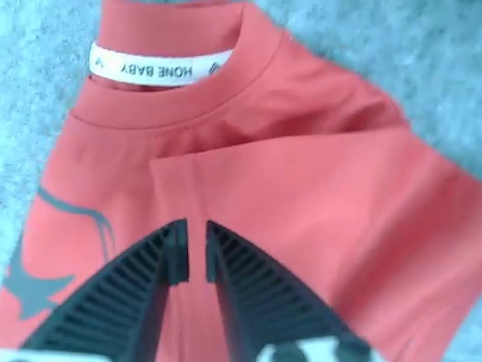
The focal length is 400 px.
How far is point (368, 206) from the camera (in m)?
0.154
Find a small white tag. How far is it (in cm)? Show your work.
Location: (114, 65)
Edges: (89, 62), (217, 69)
Size in the image = √((217 - 89)² + (69 - 62)²) = 128 px
Physical size ≈ 5.1 cm
Distance = focal length × physical size / size in the image = 400 × 5.1 / 128 = 15.9 cm
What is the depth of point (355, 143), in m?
0.147
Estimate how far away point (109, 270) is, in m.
0.103
